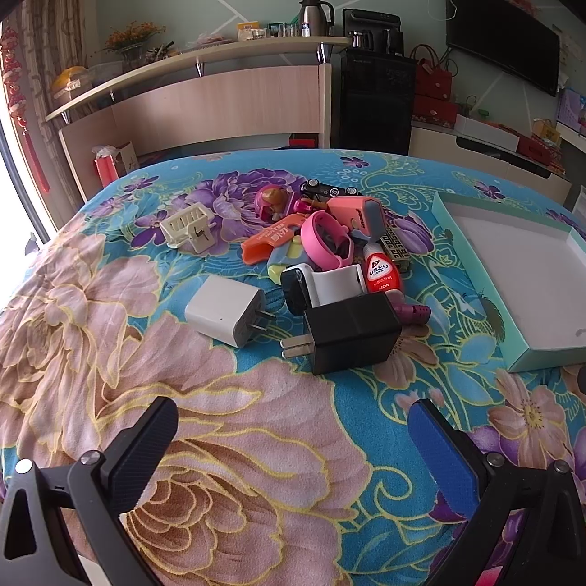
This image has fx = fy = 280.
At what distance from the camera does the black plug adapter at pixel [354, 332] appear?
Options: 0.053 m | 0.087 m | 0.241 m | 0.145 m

0.145 m

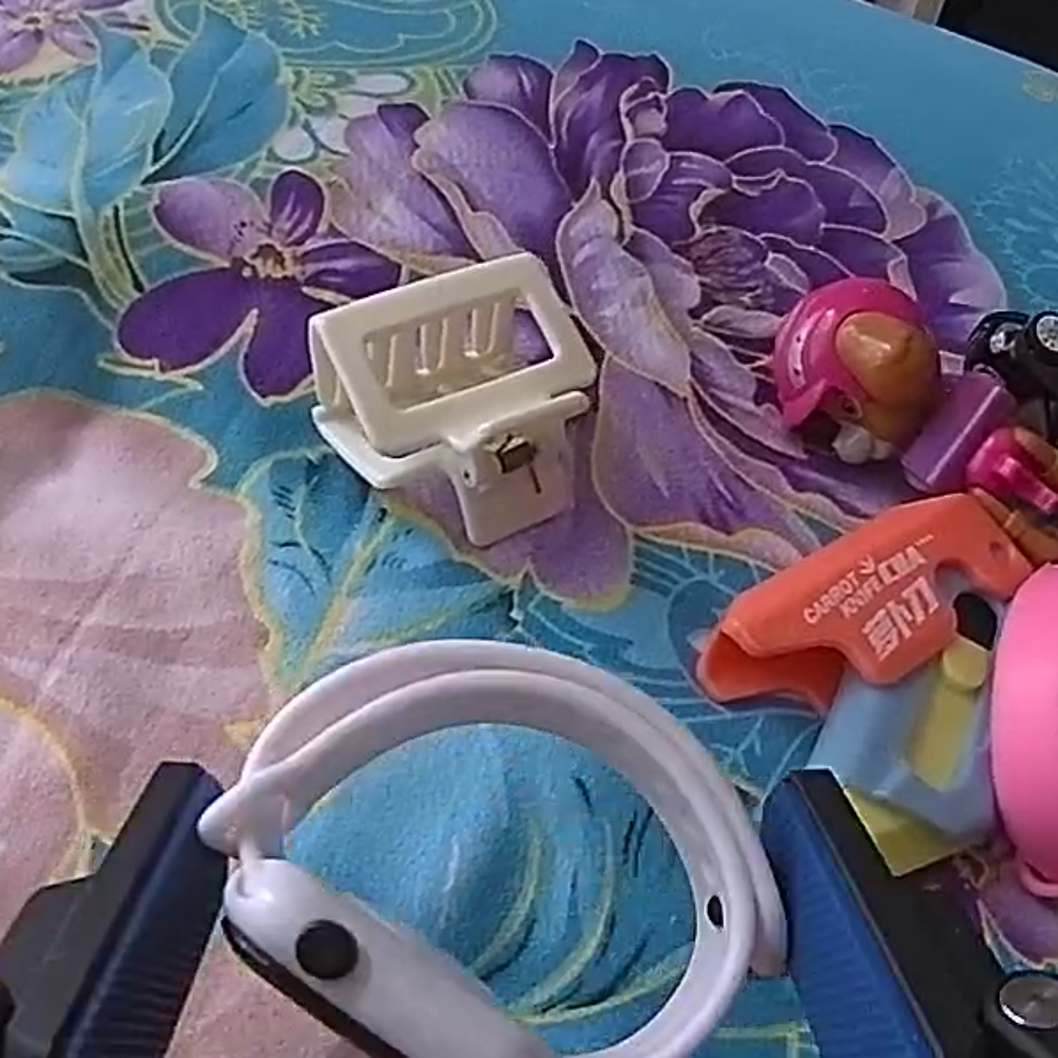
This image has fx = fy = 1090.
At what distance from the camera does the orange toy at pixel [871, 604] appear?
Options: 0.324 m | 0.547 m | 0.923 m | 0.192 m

0.192 m

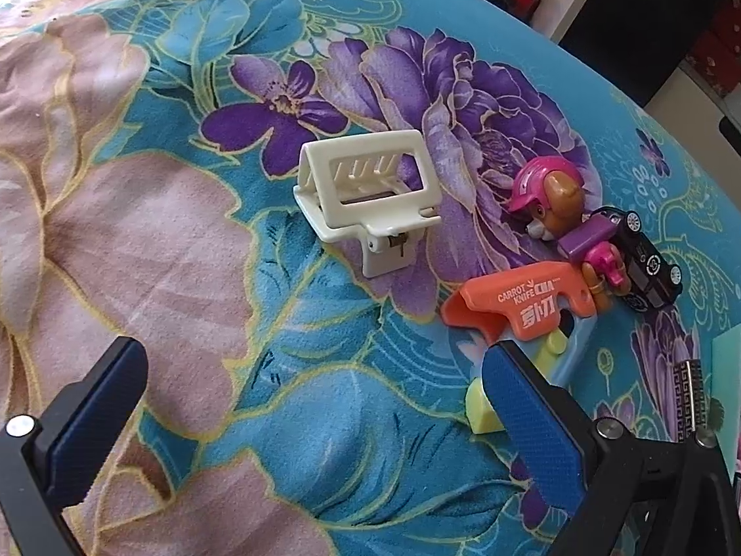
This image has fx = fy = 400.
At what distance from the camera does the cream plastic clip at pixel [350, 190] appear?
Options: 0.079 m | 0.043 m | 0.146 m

0.146 m

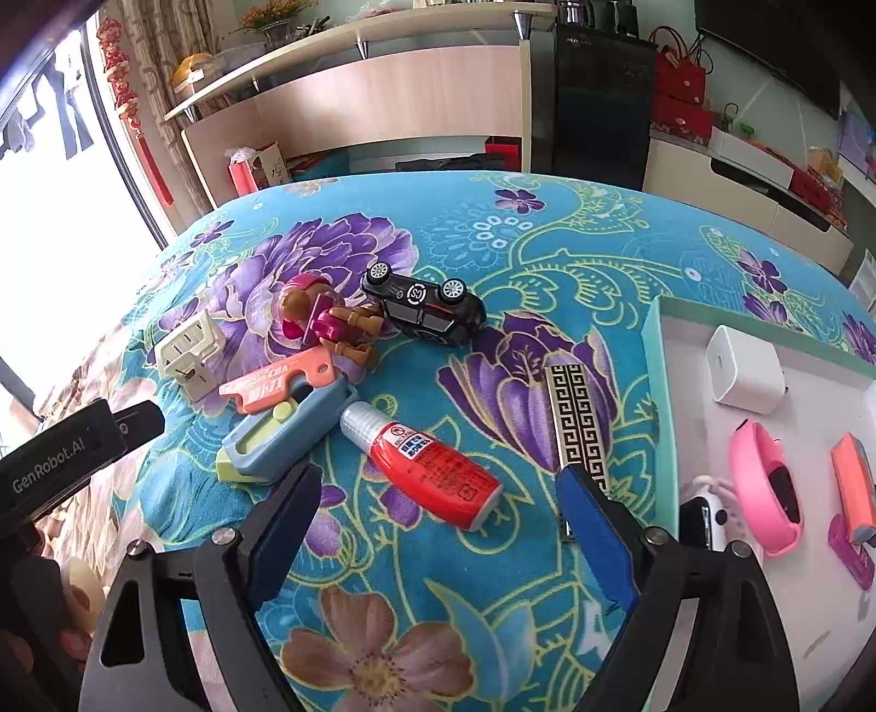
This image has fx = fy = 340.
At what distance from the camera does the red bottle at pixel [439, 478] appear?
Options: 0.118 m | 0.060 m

0.118 m

